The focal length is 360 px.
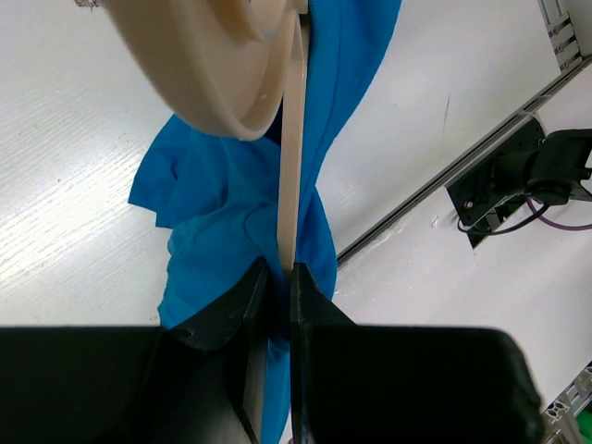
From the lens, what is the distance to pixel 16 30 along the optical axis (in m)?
0.344

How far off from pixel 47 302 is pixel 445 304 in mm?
527

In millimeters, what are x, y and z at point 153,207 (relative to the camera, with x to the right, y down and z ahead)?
(-157, -19, 399)

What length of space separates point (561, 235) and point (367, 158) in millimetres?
407

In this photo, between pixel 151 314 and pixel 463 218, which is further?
pixel 463 218

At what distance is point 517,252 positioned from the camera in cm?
59.9

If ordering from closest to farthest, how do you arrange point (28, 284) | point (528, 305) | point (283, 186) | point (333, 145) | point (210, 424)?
point (210, 424), point (283, 186), point (28, 284), point (333, 145), point (528, 305)

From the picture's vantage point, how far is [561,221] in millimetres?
622

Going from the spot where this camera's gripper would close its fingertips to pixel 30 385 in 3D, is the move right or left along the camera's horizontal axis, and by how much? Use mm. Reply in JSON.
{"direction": "left", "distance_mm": 17}

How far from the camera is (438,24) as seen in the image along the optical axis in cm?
49.6

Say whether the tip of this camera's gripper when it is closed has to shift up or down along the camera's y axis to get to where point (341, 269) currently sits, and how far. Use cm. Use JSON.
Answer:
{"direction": "down", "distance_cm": 4.3}

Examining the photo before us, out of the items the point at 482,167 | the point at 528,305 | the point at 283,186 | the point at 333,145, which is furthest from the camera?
the point at 528,305

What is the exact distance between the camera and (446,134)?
52.4cm

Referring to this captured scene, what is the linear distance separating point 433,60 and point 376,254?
0.281 m

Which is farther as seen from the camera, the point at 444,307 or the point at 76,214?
the point at 444,307

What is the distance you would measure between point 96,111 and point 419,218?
42.6cm

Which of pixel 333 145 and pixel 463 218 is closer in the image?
pixel 333 145

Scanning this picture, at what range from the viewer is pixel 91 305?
0.397 meters

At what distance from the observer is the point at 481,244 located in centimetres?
57.1

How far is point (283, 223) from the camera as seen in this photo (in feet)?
0.455

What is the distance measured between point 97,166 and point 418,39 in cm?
43.5

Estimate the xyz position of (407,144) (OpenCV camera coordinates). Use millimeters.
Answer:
(155, -112, 505)

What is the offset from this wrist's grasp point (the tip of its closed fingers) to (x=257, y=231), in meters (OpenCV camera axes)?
(-0.011, -0.014, 0.009)

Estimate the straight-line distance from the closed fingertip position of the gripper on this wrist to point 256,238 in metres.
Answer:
0.018

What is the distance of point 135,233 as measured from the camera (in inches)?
15.86

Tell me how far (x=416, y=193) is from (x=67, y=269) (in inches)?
17.68

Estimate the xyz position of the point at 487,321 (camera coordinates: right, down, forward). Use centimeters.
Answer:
(31.5, 15.9, 59.5)
